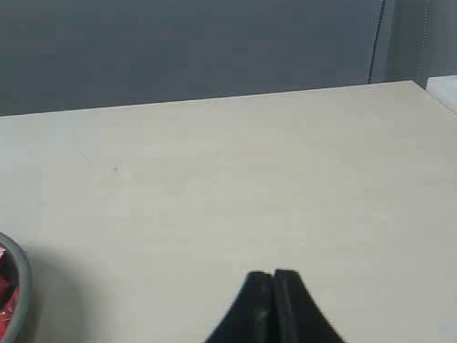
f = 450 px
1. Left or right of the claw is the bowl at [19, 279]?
left
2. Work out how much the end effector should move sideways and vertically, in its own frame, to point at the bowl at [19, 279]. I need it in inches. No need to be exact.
left 7 in; down 4 in
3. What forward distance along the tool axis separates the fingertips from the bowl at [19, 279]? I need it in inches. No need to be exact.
approx. 7 in
